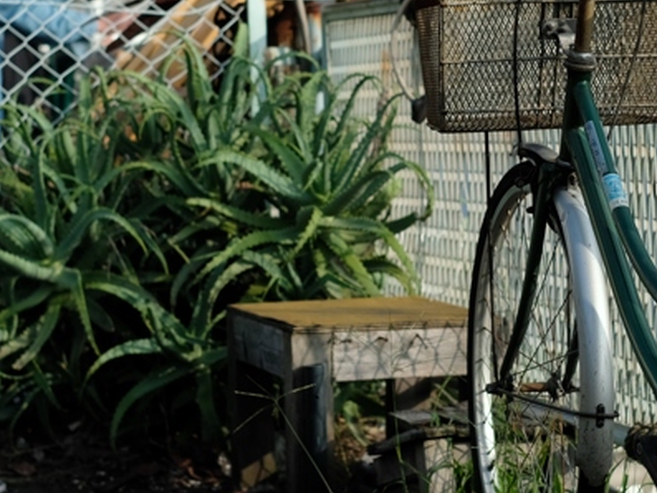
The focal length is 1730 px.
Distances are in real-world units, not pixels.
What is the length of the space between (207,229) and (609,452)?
7.81 ft

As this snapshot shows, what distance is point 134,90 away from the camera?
5978 mm

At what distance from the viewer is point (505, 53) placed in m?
3.59

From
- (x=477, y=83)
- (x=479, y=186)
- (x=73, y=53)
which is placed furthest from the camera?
(x=73, y=53)

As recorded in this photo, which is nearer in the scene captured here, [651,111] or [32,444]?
[651,111]

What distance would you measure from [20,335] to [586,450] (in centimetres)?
259

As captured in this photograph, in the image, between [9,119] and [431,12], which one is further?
[9,119]

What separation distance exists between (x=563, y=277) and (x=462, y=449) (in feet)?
2.31

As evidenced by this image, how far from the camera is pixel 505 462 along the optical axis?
3.85m

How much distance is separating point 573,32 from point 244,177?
2.06 meters

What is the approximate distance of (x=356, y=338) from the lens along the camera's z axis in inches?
174

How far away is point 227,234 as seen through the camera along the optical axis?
213 inches

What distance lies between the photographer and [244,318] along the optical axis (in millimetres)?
4844

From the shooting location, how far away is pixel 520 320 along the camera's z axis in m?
3.70

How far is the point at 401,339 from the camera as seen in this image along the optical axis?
4439 millimetres

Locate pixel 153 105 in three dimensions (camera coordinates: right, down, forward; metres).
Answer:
(-0.56, -0.45, 5.58)

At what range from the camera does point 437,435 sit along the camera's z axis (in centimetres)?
406

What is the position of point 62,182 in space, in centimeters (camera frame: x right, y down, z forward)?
(-84, -20, 551)

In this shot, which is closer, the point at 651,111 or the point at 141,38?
the point at 651,111

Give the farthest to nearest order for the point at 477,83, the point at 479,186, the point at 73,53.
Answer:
1. the point at 73,53
2. the point at 479,186
3. the point at 477,83

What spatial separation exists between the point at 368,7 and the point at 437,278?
964mm

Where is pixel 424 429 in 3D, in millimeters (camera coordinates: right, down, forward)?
(226, 429, 4074)

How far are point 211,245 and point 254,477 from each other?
80 cm
